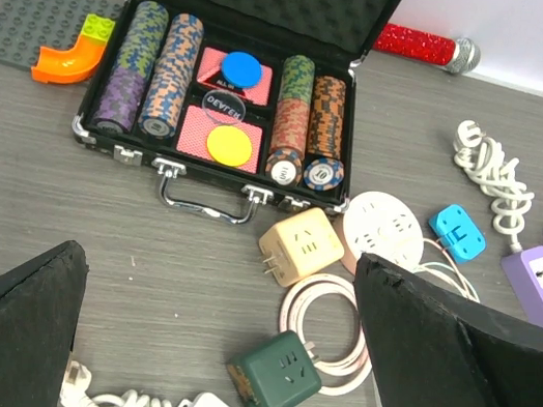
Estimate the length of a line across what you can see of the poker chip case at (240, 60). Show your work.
True size ≈ 29.6 cm
Edges: (117, 21), (354, 97)
Size in the image = √((354 − 117)² + (97 − 21)²) = 249 px
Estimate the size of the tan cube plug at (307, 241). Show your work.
True size ≈ 7.6 cm
Edges: (266, 263), (332, 229)
Size in the image = √((332 − 266)² + (263 − 229)²) = 74 px
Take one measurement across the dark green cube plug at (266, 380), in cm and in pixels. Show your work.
True size ≈ 6.7 cm
Edges: (241, 394), (310, 359)
Size in the image = √((310 − 241)² + (394 − 359)²) = 77 px
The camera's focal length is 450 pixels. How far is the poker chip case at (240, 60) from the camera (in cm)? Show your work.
Depth = focal length × true size / size in the image = 450 × 29.6 / 249 = 53.5 cm
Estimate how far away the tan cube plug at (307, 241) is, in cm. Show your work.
Depth = focal length × true size / size in the image = 450 × 7.6 / 74 = 46.2 cm
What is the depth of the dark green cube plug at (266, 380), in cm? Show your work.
Depth = focal length × true size / size in the image = 450 × 6.7 / 77 = 39.2 cm
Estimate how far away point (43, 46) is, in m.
0.494
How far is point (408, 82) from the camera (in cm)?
64.6
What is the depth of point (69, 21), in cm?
51.7
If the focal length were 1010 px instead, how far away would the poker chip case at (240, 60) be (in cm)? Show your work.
Depth = focal length × true size / size in the image = 1010 × 29.6 / 249 = 120.1 cm
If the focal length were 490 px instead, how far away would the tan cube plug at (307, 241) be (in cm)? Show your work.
Depth = focal length × true size / size in the image = 490 × 7.6 / 74 = 50.3 cm
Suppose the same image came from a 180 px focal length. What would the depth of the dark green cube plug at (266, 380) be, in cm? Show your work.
Depth = focal length × true size / size in the image = 180 × 6.7 / 77 = 15.7 cm
